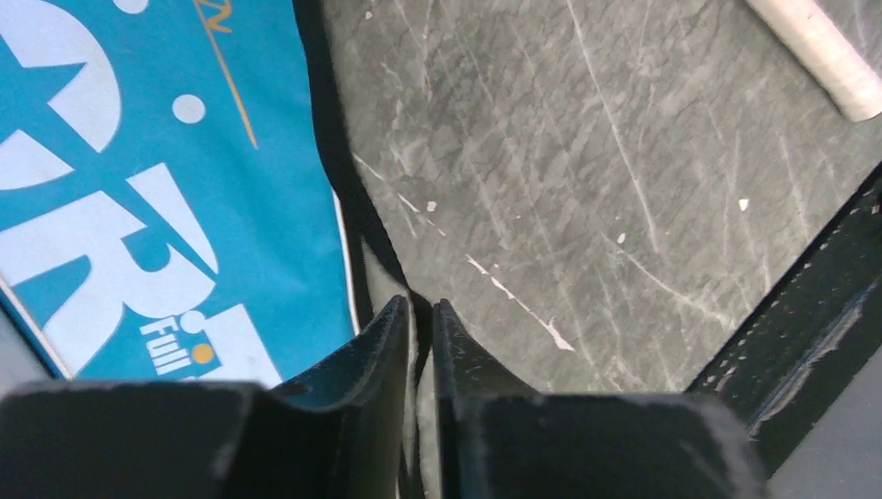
Which has fewer pixel columns between it and the image's left edge: the black strap located at [329, 122] or the white tube located at [806, 35]?
Answer: the black strap
If I crop a thin strip at a time from the left side, which of the white tube located at [806, 35] or the black strap located at [329, 122] stays in the picture longer?
Answer: the white tube
